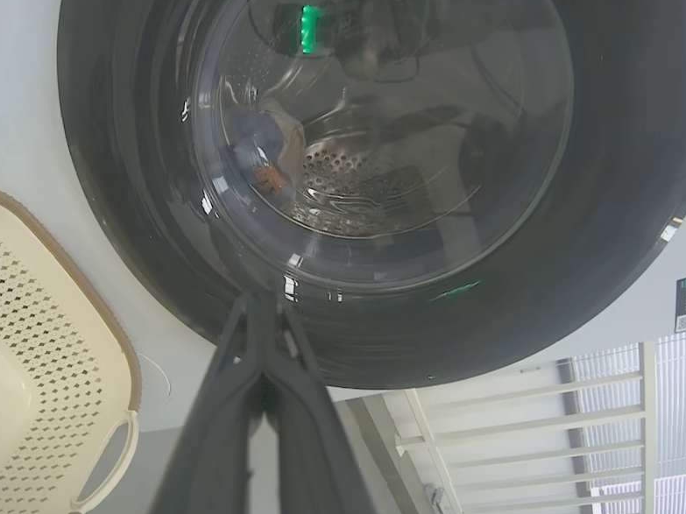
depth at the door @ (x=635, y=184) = 34.0 cm.
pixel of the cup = Not in the image.
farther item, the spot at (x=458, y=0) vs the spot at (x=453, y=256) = The spot at (x=453, y=256).
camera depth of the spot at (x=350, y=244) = 42.0 cm.
